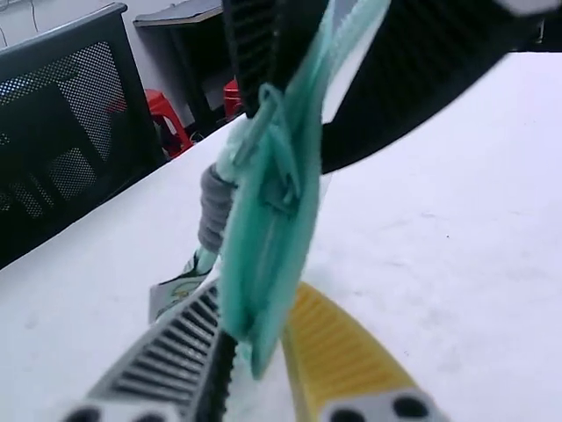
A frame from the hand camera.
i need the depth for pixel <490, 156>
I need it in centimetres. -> 36.8cm
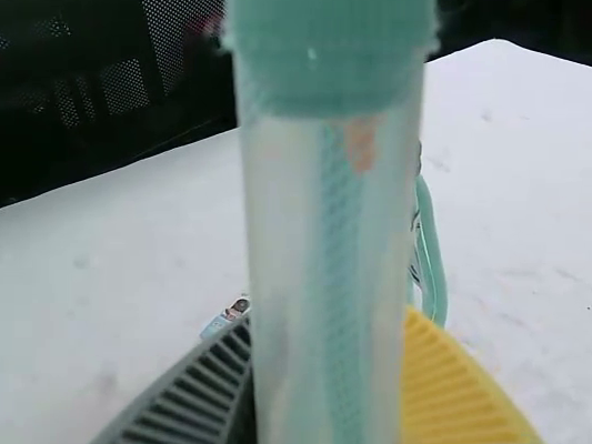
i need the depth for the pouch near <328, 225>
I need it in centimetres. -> 11.0cm
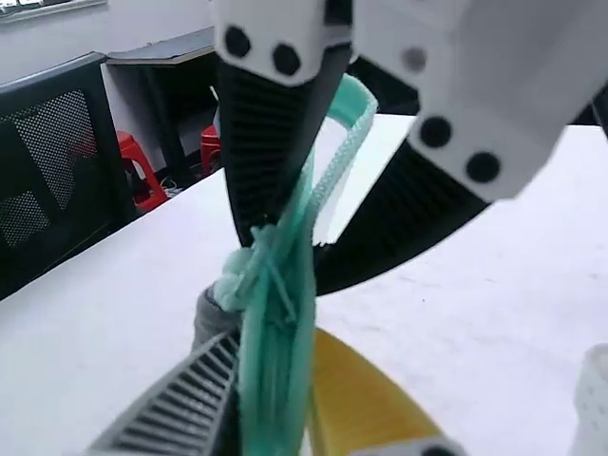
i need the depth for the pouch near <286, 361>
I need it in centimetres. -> 9.8cm
